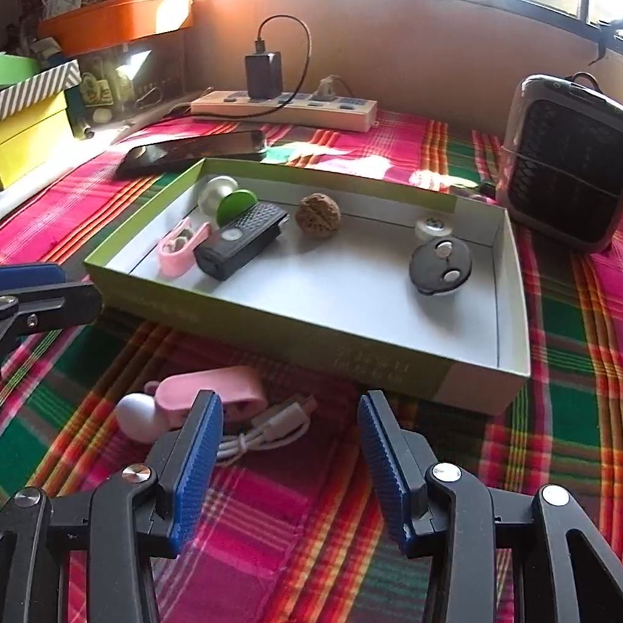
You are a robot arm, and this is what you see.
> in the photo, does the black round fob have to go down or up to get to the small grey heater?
up
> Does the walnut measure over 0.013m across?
yes
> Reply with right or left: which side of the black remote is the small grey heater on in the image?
right
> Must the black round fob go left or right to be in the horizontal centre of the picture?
left
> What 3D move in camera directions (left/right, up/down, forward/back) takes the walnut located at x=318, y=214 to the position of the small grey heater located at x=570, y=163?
right by 0.196m; up by 0.048m; back by 0.033m
